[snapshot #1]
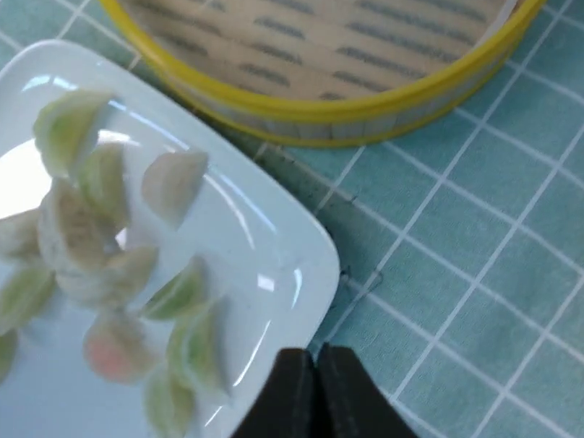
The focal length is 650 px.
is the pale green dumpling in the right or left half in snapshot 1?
left
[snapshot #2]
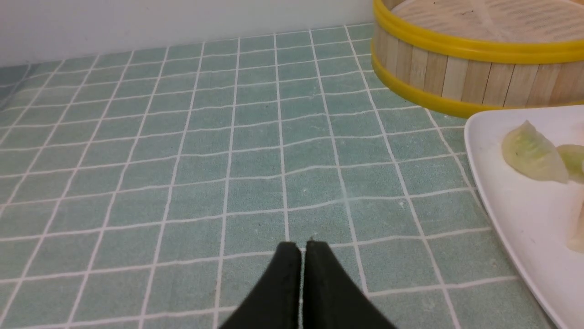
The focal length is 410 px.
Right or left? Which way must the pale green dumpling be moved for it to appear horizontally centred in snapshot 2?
left
